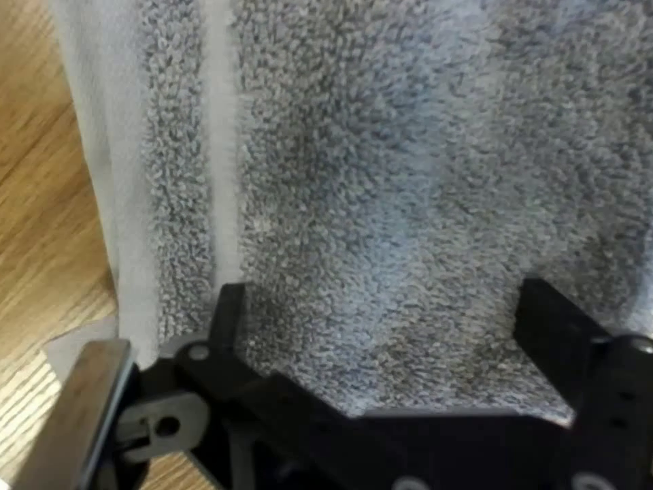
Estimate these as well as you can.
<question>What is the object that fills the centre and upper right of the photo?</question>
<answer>A grey towel</answer>
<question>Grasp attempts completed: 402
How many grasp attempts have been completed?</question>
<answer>A total of 402 grasp attempts have been completed.</answer>
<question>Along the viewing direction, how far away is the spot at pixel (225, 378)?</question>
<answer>Approx. 103 mm</answer>
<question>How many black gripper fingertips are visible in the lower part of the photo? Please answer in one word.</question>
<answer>Two</answer>
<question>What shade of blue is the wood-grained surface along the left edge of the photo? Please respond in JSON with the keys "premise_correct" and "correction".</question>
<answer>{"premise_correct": false, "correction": "The wood-grained surface along the left edge is brown, not blue."}</answer>
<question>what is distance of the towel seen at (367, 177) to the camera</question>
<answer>Approx. 152 mm</answer>
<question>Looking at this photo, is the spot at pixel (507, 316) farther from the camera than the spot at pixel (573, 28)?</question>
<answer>Yes</answer>
